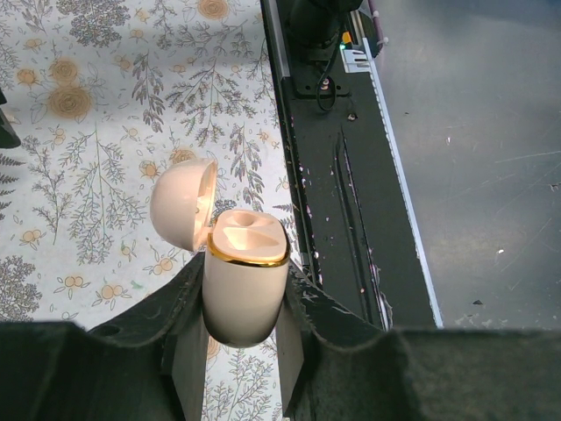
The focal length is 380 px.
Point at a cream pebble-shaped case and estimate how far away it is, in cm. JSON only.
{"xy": [244, 240], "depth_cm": 10.2}
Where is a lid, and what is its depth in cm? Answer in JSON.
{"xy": [182, 197], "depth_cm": 9.1}
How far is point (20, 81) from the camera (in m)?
0.41
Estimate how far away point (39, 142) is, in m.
0.39
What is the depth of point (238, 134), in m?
0.43
